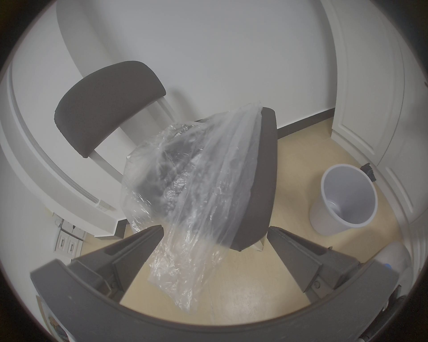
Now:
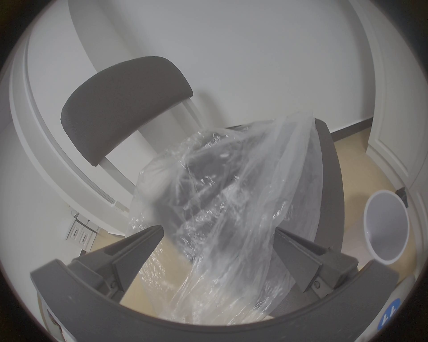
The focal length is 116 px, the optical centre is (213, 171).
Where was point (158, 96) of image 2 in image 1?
[137, 96]
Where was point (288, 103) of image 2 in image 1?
[252, 97]
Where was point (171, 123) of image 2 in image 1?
[148, 119]
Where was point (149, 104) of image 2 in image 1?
[129, 104]
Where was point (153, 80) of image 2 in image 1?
[131, 82]
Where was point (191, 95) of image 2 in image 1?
[164, 94]
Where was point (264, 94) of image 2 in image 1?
[230, 90]
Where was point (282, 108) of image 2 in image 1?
[247, 101]
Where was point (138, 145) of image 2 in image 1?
[119, 140]
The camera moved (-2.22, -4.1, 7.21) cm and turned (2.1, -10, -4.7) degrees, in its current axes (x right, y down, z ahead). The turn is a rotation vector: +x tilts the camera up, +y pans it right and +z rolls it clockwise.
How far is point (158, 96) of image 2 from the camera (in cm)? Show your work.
Match in image 1: (137, 96)
Lens distortion: too large to triangulate
Depth by eye: about 27.3 cm
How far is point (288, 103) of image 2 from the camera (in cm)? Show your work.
Match in image 1: (252, 97)
Lens distortion: too large to triangulate
Depth by eye: about 47.2 cm
